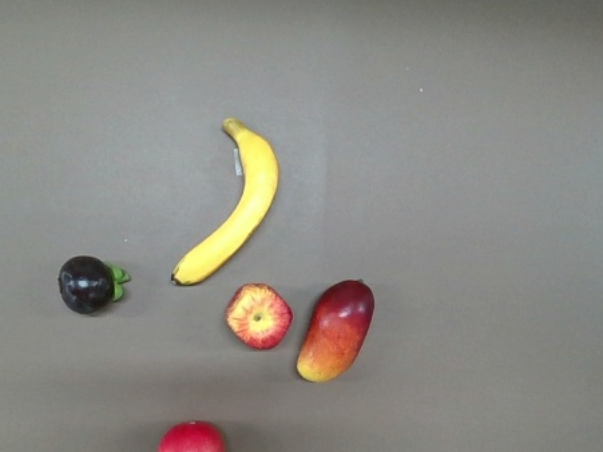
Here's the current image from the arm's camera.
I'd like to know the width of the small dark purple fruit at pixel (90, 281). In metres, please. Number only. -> 0.067
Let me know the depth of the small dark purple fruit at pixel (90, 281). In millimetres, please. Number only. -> 544
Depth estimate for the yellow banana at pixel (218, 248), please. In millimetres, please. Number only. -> 559
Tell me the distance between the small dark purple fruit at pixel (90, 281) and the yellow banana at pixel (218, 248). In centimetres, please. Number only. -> 14.0
